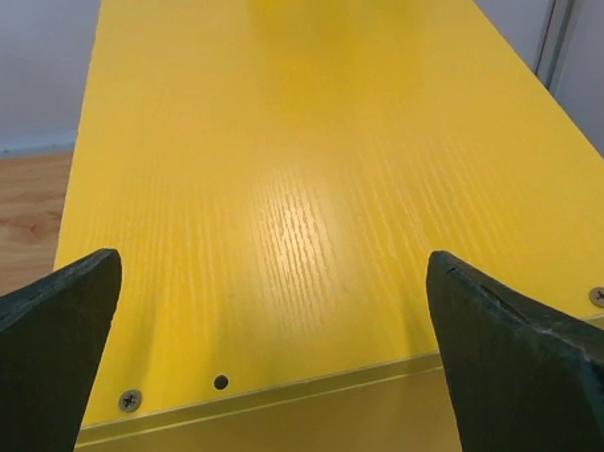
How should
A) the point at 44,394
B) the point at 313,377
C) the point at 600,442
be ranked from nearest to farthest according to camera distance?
the point at 600,442, the point at 44,394, the point at 313,377

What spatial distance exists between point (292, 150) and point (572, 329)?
16.8 cm

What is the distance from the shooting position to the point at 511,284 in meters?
0.186

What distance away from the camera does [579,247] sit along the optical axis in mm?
192

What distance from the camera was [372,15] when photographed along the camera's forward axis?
0.306 meters

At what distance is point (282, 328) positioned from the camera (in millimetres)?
186

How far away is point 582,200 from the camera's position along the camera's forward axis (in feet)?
0.670

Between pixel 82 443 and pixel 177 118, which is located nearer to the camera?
pixel 82 443

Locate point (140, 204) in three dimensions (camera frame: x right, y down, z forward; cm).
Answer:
(-7.3, -1.0, 23.3)

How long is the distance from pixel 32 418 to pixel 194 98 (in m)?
0.205

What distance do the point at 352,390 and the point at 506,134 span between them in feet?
0.436

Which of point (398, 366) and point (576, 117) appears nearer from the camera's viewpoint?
point (398, 366)

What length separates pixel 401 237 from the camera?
0.204m

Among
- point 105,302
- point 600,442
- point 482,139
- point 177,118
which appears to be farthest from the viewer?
point 177,118

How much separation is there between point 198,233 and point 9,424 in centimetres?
12.8

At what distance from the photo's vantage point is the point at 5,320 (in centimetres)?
9.4

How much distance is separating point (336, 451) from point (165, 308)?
10.1cm

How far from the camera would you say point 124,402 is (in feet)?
0.580

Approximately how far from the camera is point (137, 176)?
0.801 feet

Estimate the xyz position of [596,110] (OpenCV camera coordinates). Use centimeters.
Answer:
(36.1, -14.2, 62.7)

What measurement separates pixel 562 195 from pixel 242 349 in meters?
0.139

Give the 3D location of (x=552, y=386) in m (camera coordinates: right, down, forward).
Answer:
(0.039, 0.025, 0.081)

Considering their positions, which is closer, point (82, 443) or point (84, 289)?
point (84, 289)
